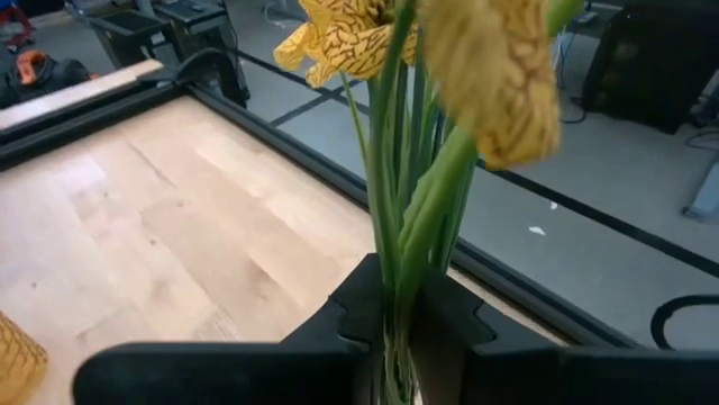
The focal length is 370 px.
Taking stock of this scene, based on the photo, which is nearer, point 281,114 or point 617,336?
point 617,336

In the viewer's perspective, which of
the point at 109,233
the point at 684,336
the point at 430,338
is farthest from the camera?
the point at 684,336

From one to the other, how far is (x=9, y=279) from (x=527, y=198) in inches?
62.47

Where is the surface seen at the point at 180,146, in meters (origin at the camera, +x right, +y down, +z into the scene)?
(-0.232, -0.073, 0.463)

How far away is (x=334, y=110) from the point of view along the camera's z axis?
2.105 metres

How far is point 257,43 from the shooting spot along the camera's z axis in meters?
2.883

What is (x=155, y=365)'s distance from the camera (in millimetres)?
34

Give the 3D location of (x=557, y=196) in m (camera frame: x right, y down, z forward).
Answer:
(0.833, -0.034, 1.527)

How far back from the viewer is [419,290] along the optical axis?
85 mm

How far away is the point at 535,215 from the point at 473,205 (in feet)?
0.802

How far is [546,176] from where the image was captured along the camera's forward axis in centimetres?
161.9

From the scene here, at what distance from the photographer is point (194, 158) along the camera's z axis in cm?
44.4

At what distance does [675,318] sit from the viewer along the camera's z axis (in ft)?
3.592

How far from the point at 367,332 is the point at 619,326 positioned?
138.0cm

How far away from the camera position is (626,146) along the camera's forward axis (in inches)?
68.24

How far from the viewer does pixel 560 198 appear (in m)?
1.517

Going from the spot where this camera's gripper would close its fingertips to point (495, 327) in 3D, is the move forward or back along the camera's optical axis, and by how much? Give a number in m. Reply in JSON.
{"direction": "back", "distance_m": 0.046}

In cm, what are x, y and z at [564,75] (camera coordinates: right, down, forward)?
(124.7, -78.5, 220.5)

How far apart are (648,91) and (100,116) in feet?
7.229

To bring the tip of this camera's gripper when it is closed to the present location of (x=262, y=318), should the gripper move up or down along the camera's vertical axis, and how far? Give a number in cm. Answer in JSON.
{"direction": "down", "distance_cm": 7.3}

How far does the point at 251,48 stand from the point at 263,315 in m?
2.928

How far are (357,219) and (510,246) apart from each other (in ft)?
3.805

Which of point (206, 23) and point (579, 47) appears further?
point (579, 47)

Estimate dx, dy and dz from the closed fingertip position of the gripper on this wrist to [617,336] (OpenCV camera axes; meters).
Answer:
(0.164, 0.072, 0.135)

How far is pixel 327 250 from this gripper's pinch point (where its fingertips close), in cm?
23.0

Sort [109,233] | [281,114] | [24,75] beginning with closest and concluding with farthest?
[109,233] < [24,75] < [281,114]

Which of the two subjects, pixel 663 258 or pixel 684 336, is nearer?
pixel 684 336
